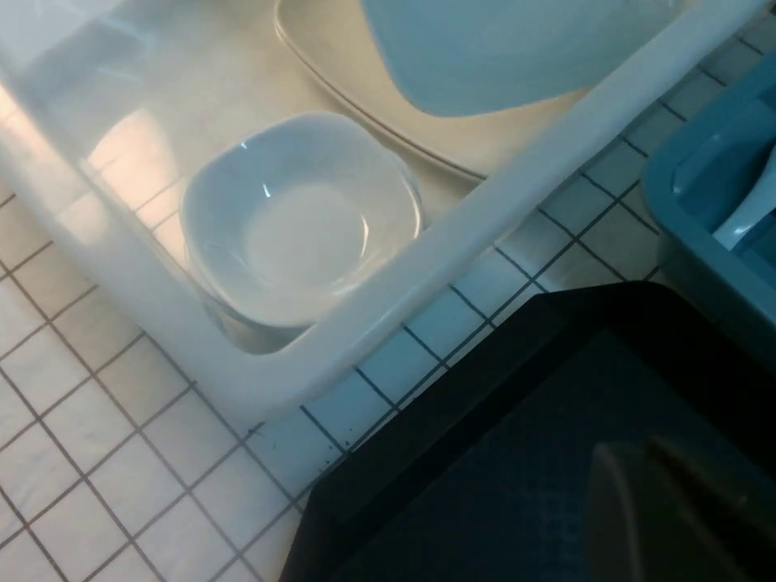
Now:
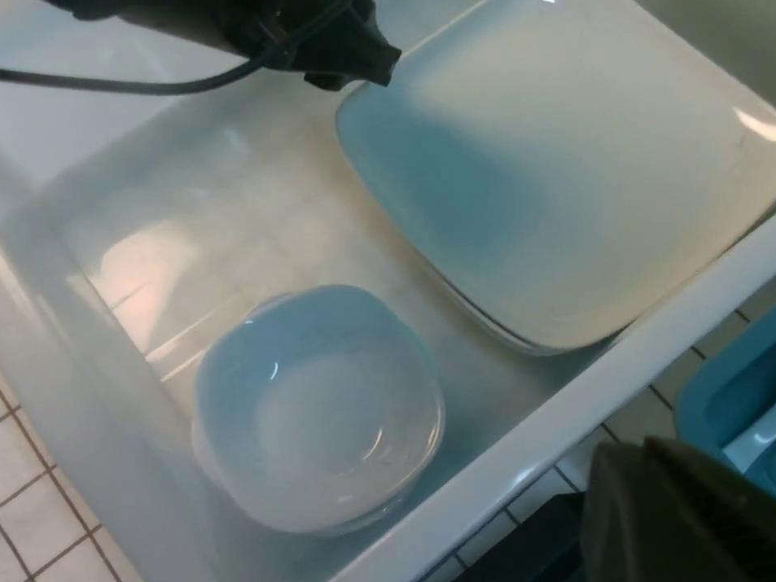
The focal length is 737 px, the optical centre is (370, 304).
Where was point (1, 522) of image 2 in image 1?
[6, 371]
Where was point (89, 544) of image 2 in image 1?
[94, 383]
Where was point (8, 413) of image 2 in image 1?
[5, 274]
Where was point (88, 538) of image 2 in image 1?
[92, 379]
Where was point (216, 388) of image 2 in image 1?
[205, 211]
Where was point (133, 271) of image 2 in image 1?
[117, 138]
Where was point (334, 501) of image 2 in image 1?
[326, 302]
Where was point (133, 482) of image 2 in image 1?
[133, 251]
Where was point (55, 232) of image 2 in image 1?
[39, 107]
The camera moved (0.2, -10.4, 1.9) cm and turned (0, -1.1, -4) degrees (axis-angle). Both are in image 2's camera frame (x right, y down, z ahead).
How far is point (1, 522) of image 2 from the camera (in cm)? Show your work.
Match in image 1: (6, 371)
Lens distortion: small
With the camera's turn undone = (6, 371) rotated by (0, 1.1, 4) degrees = (20, 346)
Disparity in y = 346 − 522 = -176 px
Pixels from centre = 346 − 304 = 42 px
Depth = (focal length × move down − pixels from centre × move ahead) ÷ disparity = (737 × (-10.4) − 42 × 1.9) ÷ (-176) = (-7664.8 − 79.8) ÷ (-176) = -7744.6 ÷ (-176) = 44.0 cm
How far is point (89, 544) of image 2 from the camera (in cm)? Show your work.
Match in image 1: (94, 383)
Lens distortion: small
With the camera's turn undone = (94, 383) rotated by (0, 1.1, 4) degrees = (105, 364)
Disparity in y = 364 − 544 = -180 px
Pixels from centre = 364 − 304 = 60 px
Depth = (focal length × move down − pixels from centre × move ahead) ÷ disparity = (737 × (-10.4) − 60 × 1.9) ÷ (-180) = (-7664.8 − 114) ÷ (-180) = -7778.8 ÷ (-180) = 43.2 cm
